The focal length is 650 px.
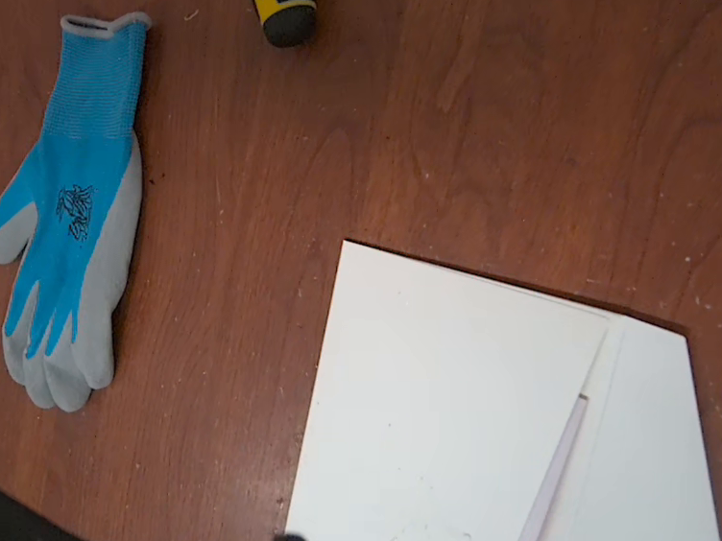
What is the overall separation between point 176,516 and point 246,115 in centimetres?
20.9

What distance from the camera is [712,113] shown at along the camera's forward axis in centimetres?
26.9

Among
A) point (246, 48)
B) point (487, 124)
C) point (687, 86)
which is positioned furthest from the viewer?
point (246, 48)

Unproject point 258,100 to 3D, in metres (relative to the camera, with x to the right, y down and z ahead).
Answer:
(-0.053, -0.082, 0.328)

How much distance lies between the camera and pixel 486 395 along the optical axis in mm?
297

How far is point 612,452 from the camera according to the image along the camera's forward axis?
0.932 ft

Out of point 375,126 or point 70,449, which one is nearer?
point 375,126

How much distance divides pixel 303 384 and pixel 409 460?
56mm

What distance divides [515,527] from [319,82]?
0.20 meters

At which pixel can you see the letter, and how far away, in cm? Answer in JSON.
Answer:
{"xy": [541, 504], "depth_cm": 29.3}

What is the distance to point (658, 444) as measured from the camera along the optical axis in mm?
278

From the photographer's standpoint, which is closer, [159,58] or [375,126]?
[375,126]

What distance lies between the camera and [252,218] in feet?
1.09

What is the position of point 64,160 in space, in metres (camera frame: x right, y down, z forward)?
(-0.178, -0.062, 0.360)

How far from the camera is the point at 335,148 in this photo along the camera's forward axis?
0.32 meters

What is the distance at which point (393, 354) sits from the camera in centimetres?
31.1

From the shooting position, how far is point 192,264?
34.7 centimetres

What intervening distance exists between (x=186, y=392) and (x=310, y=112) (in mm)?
156
